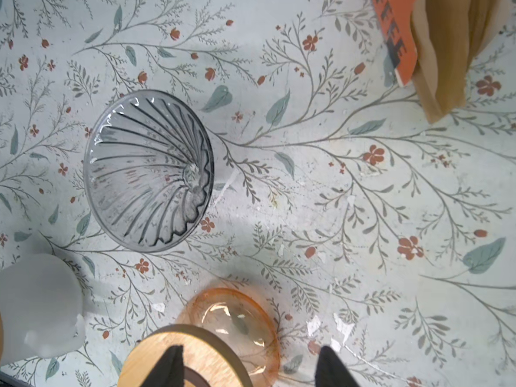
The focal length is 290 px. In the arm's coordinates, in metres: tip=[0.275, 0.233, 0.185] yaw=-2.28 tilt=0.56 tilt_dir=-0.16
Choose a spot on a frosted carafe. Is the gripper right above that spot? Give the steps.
Frosted carafe: at (28, 301)
Spot straight below the gripper: (308, 256)
Gap right in the picture ≈ -0.259 m
Gap up in the picture ≈ -0.045 m
Picture right, in the arm's axes = (cos(yaw), sin(yaw)) = (cos(-2.28), sin(-2.28)) = (-0.651, -0.759)
Picture up, in the arm's axes = (-sin(yaw), cos(yaw)) = (0.759, -0.651)
Move = gap right × picture right + gap up × picture up = -0.259 × (-0.651, -0.759) + (-0.045) × (0.759, -0.651) = (0.134, 0.226) m
New position = tip + move = (0.275, 0.233) + (0.134, 0.226) = (0.409, 0.459) m
Length of the move = √(0.134² + 0.226²) = 0.263 m
Lined up (within 0.02 m)? 0.263 ≥ 0.02, so no
